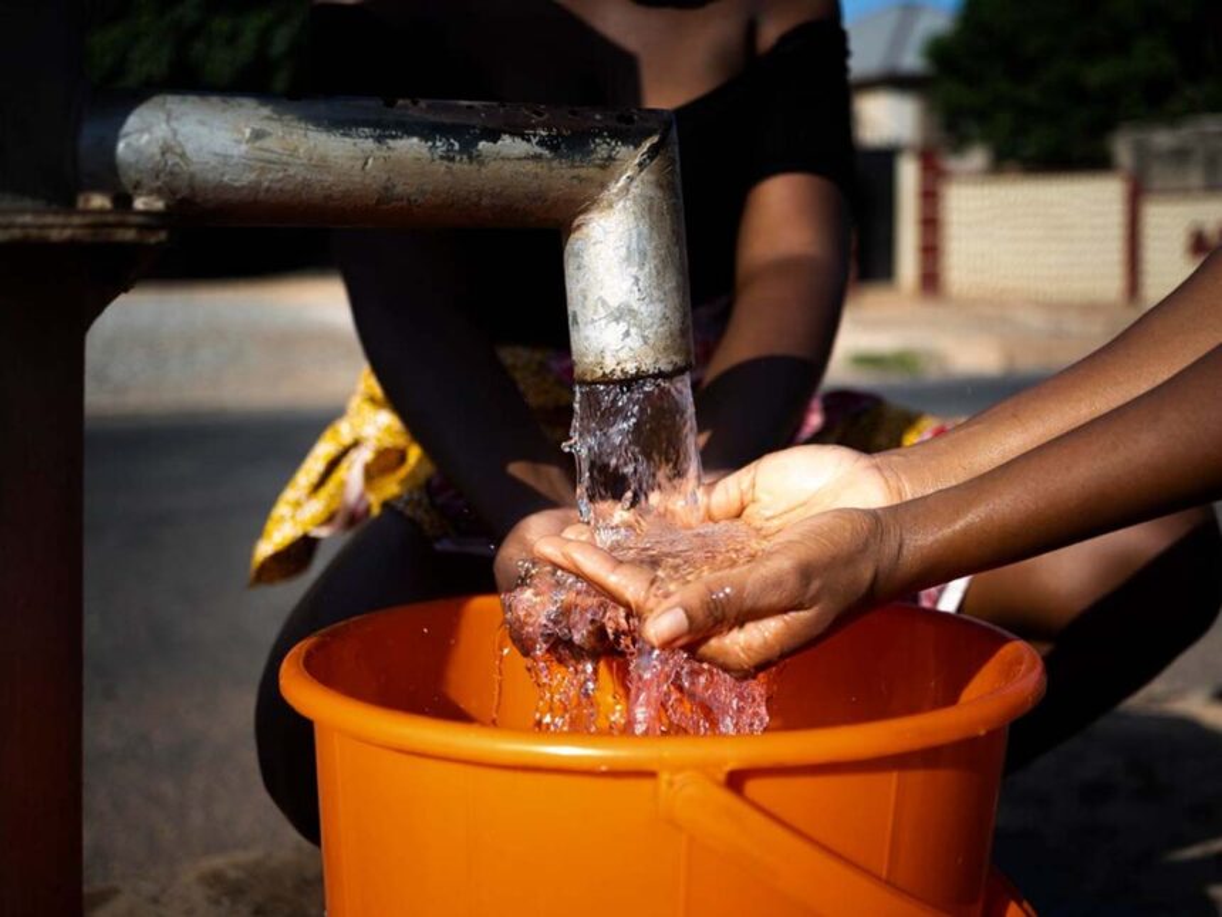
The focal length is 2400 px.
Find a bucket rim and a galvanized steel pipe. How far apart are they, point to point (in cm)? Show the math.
Bucket rim: at (655, 749), depth: about 96.6 cm
Galvanized steel pipe: at (432, 189), depth: about 99.8 cm
Difference in the image plane: about 24.7 cm
Depth difference = 99.8 - 96.6 = 3.2 cm
Total distance = sqrt(difference in the image plane^2 + depth difference^2) = sqrt(24.7^2 + 3.2^2) = 24.9 cm
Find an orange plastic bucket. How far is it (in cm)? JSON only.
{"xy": [661, 801], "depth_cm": 97.3}
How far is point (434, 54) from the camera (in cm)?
148.6
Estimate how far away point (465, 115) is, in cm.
100.2
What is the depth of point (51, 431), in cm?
100.8
